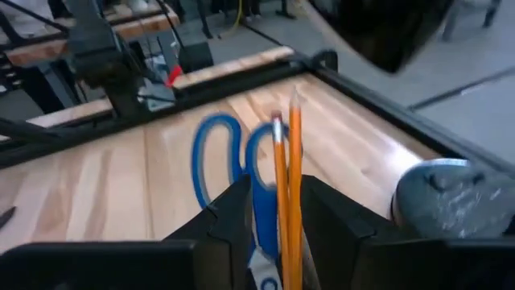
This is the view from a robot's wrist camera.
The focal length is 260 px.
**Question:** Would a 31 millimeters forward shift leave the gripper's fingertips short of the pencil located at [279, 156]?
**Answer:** Yep.

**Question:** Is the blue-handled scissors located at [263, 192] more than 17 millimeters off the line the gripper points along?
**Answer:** Yep.

